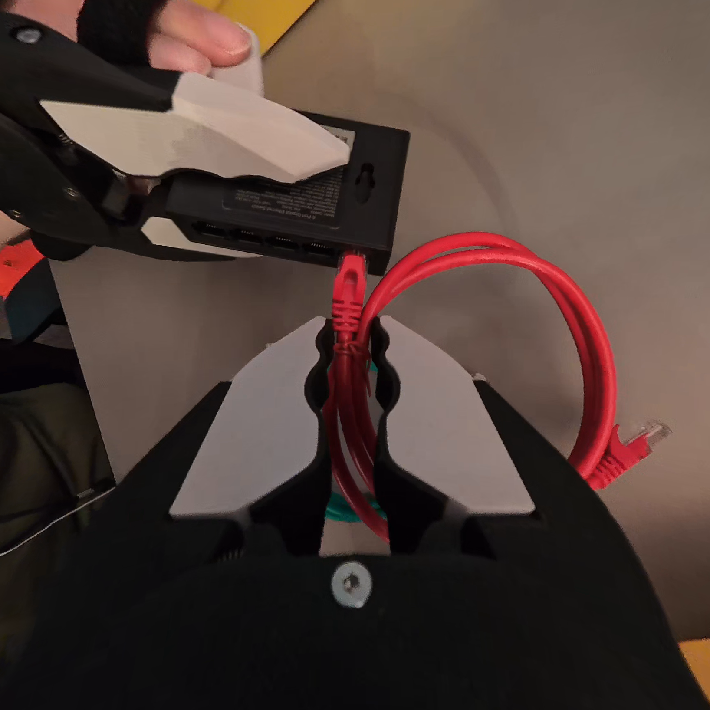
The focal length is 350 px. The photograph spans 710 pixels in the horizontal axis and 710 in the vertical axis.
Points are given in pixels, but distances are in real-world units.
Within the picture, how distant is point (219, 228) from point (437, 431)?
11.2 centimetres

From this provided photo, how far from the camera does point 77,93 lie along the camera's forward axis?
0.10 m

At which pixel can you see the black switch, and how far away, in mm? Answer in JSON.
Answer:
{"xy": [323, 195], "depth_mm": 125}

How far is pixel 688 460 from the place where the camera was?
0.583 feet

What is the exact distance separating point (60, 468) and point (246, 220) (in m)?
0.42

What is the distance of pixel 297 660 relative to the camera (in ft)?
0.15

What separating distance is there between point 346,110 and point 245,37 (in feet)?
0.48

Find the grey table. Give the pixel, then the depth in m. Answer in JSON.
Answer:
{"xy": [571, 150], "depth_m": 0.192}

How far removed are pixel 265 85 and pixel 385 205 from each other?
227mm

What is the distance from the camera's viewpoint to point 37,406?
0.41 meters

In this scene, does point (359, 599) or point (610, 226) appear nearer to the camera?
point (359, 599)

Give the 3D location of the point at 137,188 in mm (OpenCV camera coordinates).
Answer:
(-97, -75, 155)

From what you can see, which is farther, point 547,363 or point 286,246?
point 547,363

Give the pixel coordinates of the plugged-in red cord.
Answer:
(348, 285)

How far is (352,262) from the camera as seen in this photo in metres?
0.13

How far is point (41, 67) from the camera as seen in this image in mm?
92

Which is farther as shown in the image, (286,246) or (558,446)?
(558,446)

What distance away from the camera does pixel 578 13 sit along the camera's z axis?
189 mm

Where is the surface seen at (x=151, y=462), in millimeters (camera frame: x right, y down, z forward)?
(-42, 22, 74)

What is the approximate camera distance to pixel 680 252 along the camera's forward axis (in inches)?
6.92
